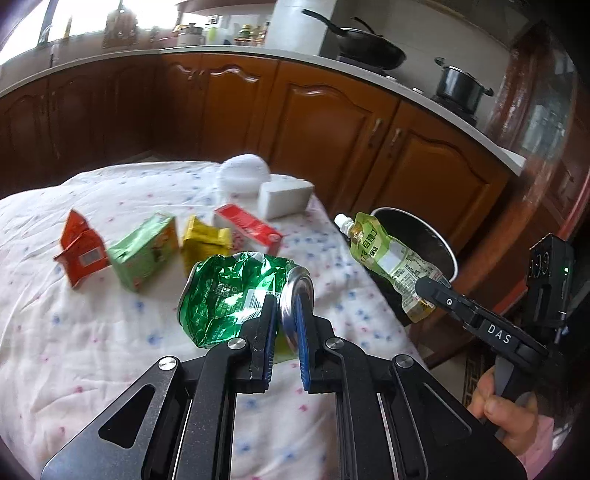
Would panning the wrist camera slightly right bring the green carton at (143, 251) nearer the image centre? no
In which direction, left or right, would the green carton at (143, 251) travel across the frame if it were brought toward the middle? right
